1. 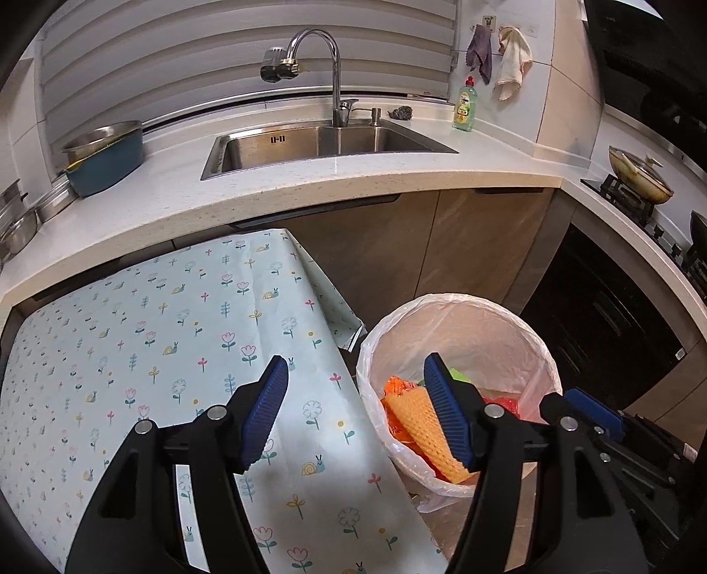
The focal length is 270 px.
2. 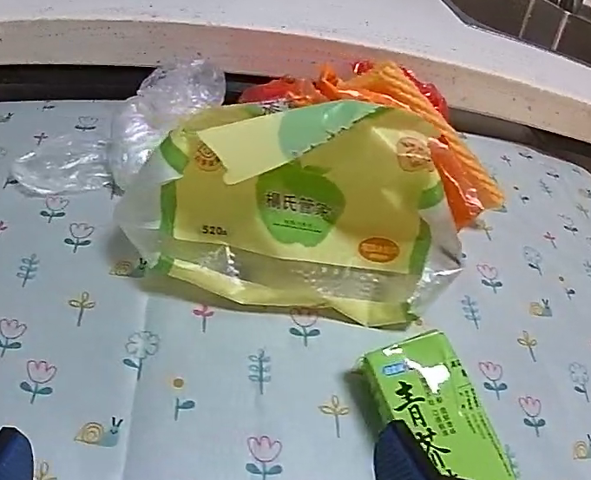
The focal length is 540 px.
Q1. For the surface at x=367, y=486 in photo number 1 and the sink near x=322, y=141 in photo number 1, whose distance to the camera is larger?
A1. sink near x=322, y=141 in photo number 1

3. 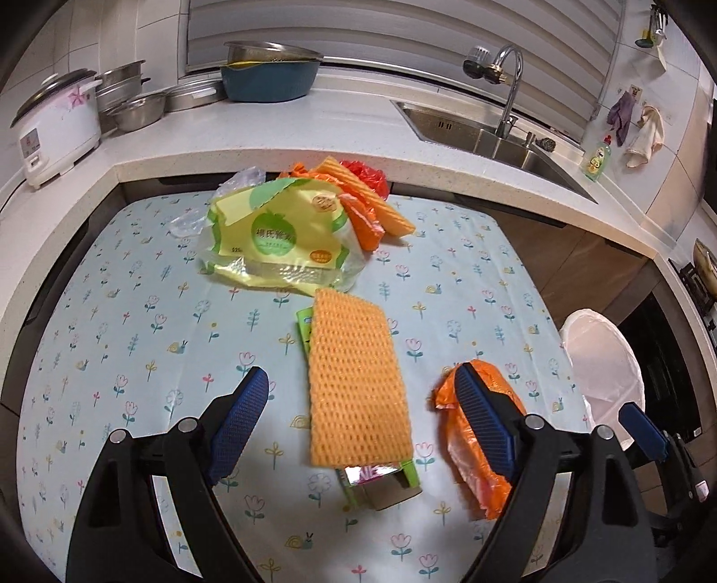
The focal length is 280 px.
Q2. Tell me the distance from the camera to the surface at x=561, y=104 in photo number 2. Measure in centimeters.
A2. 44.0

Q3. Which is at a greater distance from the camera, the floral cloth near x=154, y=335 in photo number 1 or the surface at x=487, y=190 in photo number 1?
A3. surface at x=487, y=190 in photo number 1

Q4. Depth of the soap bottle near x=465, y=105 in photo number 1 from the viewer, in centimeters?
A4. 76.1

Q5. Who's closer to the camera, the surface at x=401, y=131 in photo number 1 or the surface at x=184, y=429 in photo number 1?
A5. surface at x=184, y=429 in photo number 1

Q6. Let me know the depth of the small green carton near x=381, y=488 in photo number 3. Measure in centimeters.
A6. 15.9

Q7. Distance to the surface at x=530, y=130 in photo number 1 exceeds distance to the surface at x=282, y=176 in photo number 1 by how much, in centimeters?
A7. 25.7

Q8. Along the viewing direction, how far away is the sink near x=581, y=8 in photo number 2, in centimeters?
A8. 86.3

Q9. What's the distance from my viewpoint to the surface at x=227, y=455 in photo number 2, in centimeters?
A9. 21.4

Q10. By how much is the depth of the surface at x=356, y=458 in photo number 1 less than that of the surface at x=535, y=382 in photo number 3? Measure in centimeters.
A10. 5.2

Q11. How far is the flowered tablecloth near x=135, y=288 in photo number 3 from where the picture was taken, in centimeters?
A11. 24.4

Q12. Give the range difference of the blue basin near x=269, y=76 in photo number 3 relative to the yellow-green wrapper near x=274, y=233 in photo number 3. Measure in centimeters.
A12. 22.0

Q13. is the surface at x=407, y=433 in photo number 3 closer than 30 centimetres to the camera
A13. Yep.

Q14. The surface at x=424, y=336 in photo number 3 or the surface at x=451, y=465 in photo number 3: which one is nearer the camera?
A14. surface at x=451, y=465 in photo number 3

